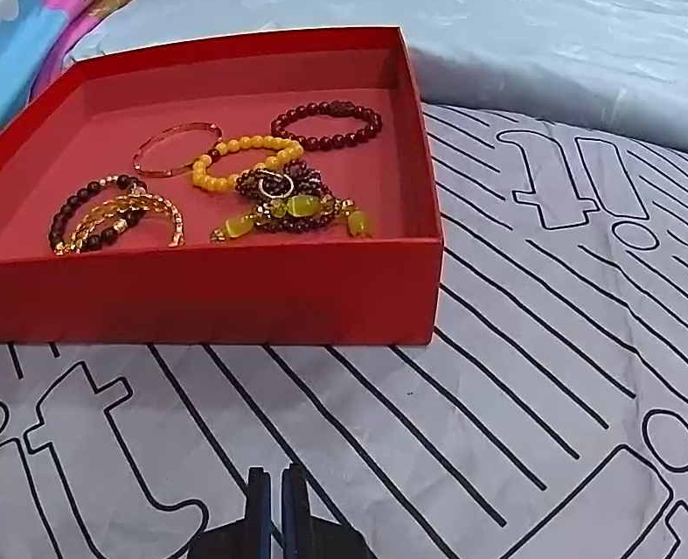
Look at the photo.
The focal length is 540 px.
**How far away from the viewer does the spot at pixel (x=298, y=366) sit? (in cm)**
19.6 centimetres

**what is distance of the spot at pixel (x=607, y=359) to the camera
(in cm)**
19.3 centimetres

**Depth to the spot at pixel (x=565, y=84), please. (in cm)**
32.8 centimetres

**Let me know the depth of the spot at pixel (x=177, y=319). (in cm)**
19.6 centimetres

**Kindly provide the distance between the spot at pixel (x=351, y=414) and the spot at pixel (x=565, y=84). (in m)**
0.274 metres

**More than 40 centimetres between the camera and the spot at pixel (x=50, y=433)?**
No

